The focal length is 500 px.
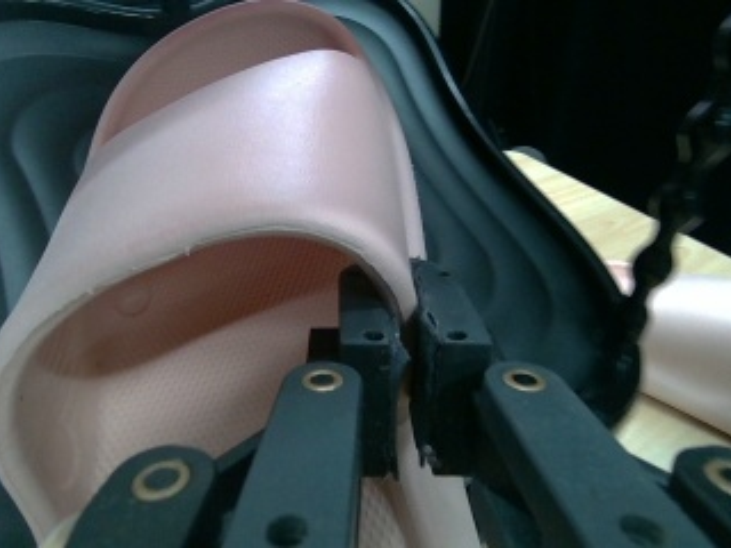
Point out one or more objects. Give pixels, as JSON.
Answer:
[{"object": "pink slipper", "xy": [236, 149]}]

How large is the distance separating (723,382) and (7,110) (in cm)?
39.8

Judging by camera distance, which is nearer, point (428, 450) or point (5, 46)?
point (428, 450)

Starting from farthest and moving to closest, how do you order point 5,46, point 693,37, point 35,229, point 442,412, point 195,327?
point 693,37, point 5,46, point 35,229, point 195,327, point 442,412

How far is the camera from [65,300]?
0.09 metres

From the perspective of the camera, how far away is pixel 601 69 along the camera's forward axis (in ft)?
4.56

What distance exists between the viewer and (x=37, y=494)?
0.10m

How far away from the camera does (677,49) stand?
4.004ft

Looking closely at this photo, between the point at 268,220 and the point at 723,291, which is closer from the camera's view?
the point at 268,220

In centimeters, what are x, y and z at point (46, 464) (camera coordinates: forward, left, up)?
(10.6, 7.1, -4.2)

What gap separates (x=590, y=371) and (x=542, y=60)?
5.108ft

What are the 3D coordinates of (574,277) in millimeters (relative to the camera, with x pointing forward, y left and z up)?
(238, -98, -2)

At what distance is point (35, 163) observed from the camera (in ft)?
0.65

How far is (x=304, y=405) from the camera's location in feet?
0.22

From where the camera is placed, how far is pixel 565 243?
0.796ft

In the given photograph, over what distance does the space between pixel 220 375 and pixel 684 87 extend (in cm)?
143.7

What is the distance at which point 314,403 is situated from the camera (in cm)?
6.7

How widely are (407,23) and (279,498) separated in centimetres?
30.4
